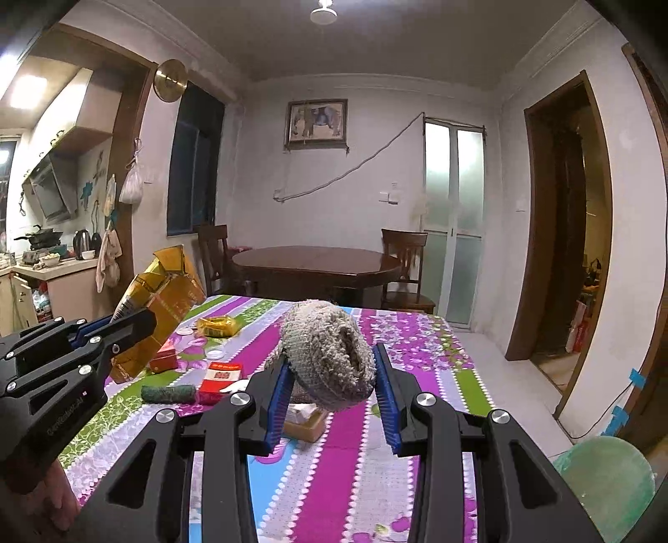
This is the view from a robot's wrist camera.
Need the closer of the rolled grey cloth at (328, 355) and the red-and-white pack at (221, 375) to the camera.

The rolled grey cloth

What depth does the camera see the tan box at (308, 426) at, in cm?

25.1 cm

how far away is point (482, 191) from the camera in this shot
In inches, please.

80.3 in

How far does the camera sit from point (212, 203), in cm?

209.6 cm

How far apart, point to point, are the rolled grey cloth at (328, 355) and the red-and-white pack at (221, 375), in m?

0.310 m

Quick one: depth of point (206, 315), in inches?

23.7 in

